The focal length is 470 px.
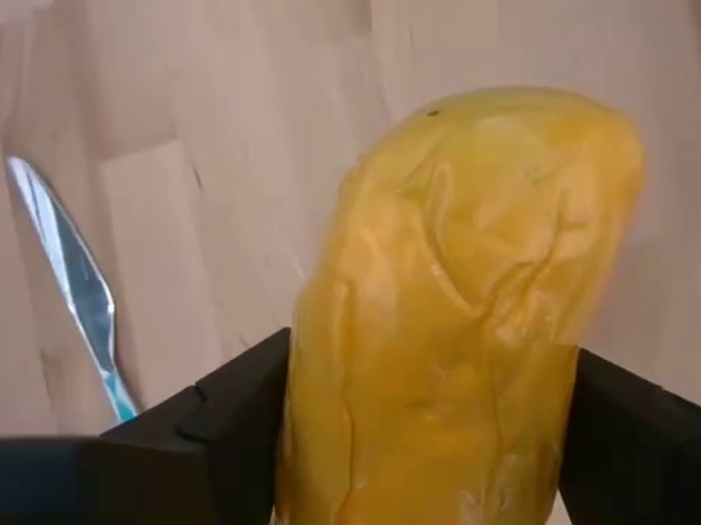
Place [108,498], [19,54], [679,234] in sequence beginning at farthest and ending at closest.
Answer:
[19,54], [679,234], [108,498]

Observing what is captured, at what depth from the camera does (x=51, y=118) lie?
22.6 cm

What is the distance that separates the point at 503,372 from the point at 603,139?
1.63 inches

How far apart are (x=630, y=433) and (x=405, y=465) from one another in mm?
33

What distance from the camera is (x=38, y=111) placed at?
0.747ft

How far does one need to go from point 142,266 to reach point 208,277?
32mm

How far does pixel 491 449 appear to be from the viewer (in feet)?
0.239

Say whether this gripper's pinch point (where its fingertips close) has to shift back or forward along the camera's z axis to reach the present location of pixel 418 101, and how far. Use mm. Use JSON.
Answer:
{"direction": "forward", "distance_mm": 76}

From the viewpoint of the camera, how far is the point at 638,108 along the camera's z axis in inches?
6.51

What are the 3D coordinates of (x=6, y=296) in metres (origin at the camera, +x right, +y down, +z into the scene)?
(-0.162, 0.016, 0.231)

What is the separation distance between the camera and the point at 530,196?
0.072 meters

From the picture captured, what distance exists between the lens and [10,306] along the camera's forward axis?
23.1 centimetres

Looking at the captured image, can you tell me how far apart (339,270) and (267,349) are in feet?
0.089

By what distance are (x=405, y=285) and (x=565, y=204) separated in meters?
0.028

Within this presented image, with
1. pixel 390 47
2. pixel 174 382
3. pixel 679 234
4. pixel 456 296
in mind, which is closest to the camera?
pixel 456 296

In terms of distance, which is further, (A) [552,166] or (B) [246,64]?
(B) [246,64]

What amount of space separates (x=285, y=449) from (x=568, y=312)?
52 millimetres

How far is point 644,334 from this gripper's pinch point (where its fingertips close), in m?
0.106

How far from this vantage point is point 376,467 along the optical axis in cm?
7.3

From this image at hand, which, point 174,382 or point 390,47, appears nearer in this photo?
point 390,47

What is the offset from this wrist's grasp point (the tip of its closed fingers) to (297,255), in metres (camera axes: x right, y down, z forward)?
(-0.038, -0.022, 0.088)

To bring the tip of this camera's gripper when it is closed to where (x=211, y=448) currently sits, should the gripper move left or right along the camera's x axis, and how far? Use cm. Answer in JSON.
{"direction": "left", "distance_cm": 3.4}

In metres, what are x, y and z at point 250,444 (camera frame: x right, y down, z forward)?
(-0.015, 0.028, 0.073)

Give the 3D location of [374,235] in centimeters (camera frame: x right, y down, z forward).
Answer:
(0.4, -0.4, 7.3)

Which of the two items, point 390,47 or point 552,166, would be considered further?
point 390,47

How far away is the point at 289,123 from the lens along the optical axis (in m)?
0.197

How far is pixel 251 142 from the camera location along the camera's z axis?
0.661 feet
